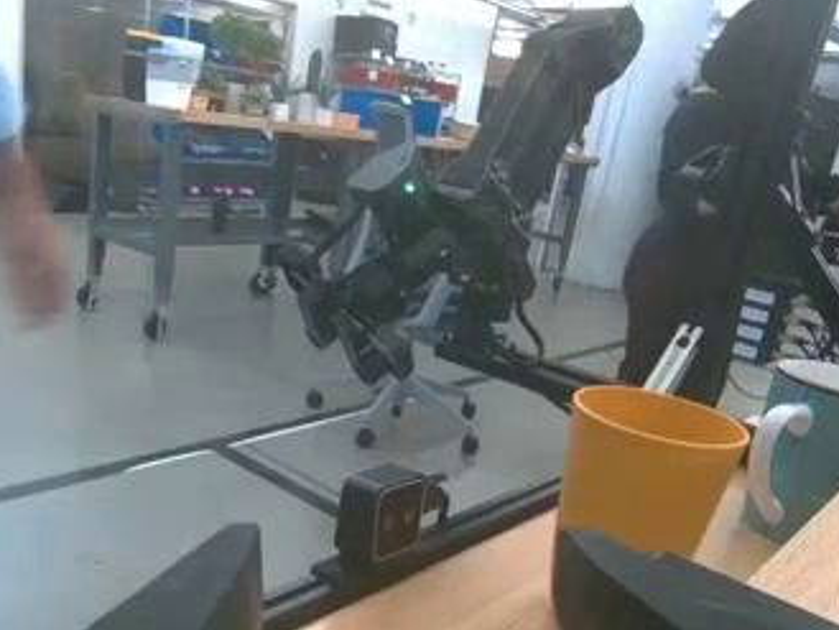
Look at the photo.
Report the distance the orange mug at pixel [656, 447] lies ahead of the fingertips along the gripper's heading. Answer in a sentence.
It's 26.1 cm.
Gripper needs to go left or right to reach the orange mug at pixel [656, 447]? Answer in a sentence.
It's right for the orange mug at pixel [656, 447].
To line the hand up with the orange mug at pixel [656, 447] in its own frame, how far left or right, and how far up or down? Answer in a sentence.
It's 14.3 cm to the right and 8.3 cm down in the gripper's frame.
